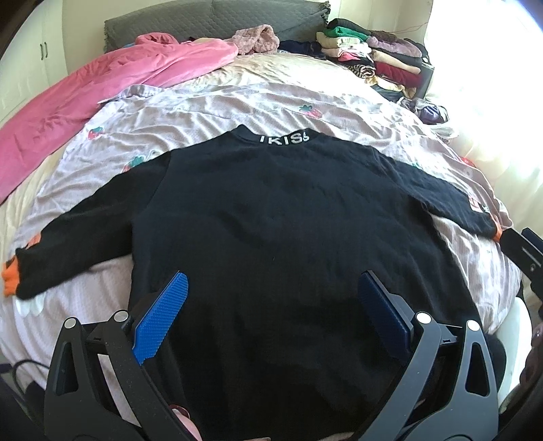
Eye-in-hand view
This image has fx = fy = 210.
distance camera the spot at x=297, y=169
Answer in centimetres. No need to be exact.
Approximately 31 cm.
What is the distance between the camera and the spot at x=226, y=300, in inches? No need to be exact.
Close to 7 in.
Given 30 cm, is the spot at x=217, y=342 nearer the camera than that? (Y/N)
Y
